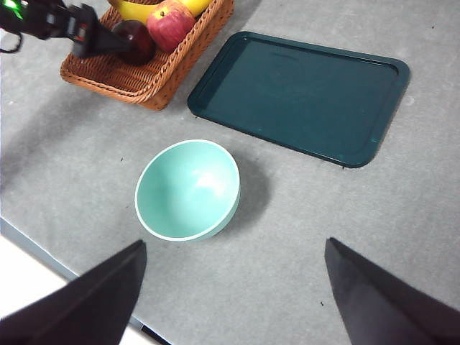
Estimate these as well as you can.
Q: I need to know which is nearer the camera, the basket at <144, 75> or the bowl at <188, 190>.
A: bowl
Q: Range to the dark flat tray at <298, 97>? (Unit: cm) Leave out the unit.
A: 43.2
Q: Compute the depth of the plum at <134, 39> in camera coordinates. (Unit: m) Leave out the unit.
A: 0.484
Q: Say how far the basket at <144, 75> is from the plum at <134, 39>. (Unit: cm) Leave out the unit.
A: 5.6
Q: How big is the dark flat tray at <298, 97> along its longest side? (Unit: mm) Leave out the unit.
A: 271
